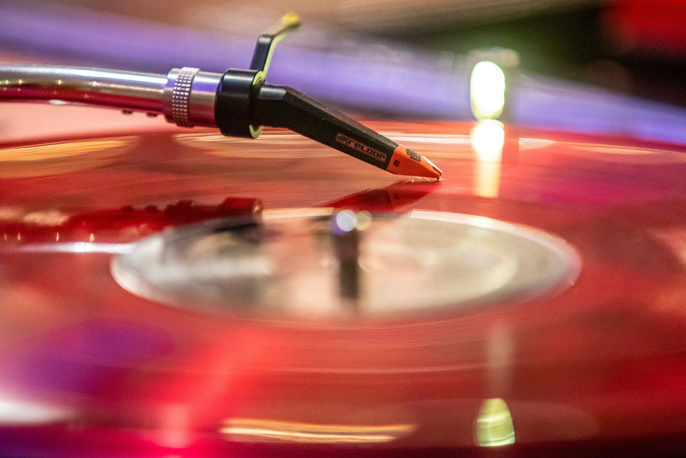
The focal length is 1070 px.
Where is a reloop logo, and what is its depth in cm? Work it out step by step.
Position in the image: (361, 147)
Endpoints: (336, 136), (385, 158)
Span in the image = √((385 − 336)² + (158 − 136)²) = 54 px
Physical span ≈ 1.2 cm
Distance = focal length × physical span ÷ span in the image = 1070 × 1.2 ÷ 54 = 23.8 cm
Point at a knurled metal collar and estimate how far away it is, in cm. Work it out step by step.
Position in the image: (182, 95)
Endpoints: (178, 125), (186, 66)
Span in the image = √((186 − 178)² + (125 − 66)²) = 60 px
Physical span ≈ 1.3 cm
Distance = focal length × physical span ÷ span in the image = 1070 × 1.3 ÷ 60 = 23.2 cm
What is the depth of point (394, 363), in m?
0.16
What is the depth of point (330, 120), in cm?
23.8
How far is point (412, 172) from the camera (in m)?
0.25
